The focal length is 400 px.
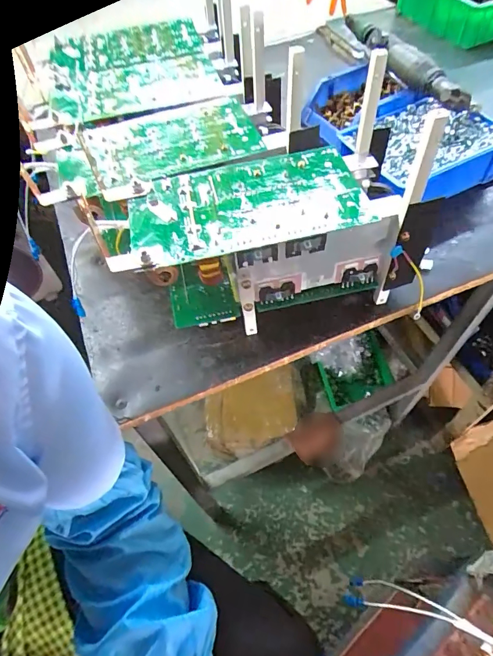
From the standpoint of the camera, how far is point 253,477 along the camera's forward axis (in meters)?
1.093

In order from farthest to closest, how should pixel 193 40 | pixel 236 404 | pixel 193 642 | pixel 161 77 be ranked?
1. pixel 236 404
2. pixel 193 40
3. pixel 161 77
4. pixel 193 642

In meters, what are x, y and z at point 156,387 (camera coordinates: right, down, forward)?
(-0.096, 0.064, 0.432)

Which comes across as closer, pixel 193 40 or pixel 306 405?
pixel 193 40

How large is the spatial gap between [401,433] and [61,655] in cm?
97.7

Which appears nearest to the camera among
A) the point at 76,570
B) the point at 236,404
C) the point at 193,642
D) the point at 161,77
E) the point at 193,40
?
the point at 193,642

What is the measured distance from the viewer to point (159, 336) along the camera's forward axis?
0.469m

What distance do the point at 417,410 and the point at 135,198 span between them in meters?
1.066

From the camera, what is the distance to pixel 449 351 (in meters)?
0.818

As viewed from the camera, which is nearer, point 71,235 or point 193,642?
point 193,642

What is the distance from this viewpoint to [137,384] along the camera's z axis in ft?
1.426

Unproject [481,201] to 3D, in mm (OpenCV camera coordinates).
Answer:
(335, -180, 577)

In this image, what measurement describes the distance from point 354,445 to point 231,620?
75.7cm

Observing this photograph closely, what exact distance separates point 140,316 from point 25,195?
0.199m

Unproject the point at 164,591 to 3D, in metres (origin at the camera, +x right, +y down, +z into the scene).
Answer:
(-0.073, 0.234, 0.359)

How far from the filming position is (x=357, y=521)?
3.386 ft

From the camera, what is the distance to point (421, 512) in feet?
3.307

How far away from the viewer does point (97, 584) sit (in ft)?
1.216

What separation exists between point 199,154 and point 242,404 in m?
0.700

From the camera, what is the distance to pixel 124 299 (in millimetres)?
502

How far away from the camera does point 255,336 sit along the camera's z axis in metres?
0.464

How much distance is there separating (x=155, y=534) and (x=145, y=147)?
412 millimetres

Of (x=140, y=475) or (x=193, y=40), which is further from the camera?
(x=193, y=40)
